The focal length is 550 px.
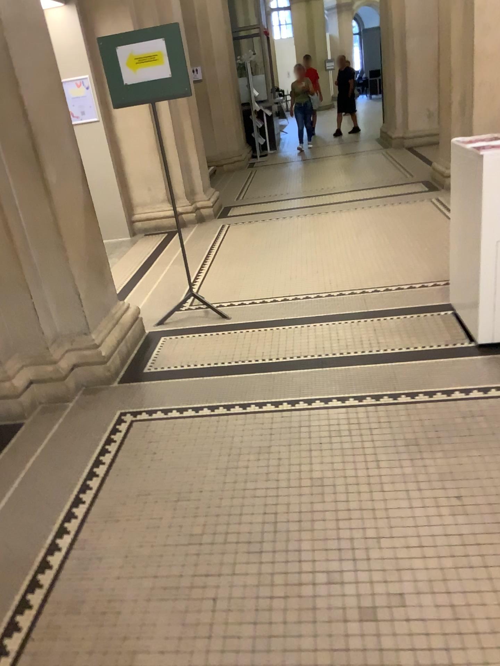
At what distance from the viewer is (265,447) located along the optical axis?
238 centimetres

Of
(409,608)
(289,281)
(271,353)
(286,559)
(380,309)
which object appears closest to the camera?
(409,608)

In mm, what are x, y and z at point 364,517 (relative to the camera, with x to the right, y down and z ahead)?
(400, 665, 1911)

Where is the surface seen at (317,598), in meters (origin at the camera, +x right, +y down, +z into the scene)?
(0.21, 0.82, 1.65)

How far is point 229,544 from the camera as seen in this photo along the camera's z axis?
74.9 inches

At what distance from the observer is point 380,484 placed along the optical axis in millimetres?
2055

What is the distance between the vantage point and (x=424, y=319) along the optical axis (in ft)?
10.8

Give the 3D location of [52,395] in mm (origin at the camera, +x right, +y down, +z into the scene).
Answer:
(-1049, 372, 2947)

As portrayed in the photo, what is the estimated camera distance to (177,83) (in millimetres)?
3344

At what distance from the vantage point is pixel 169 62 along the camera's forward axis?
3301 millimetres

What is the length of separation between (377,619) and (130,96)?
10.2 feet

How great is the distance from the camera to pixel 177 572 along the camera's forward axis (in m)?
1.83

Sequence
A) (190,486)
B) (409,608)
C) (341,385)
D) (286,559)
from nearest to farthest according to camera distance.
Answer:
(409,608) < (286,559) < (190,486) < (341,385)

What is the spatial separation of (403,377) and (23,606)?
1843 mm

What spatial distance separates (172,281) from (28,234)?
1.94 metres

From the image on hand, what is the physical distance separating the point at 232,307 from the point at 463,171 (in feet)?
5.78

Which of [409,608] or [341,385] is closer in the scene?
[409,608]

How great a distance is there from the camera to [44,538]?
2062 mm

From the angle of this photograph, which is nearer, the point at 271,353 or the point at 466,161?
the point at 466,161

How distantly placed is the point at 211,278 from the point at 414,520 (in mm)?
2994

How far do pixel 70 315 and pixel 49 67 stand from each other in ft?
4.27

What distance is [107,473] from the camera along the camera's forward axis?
2.38 m
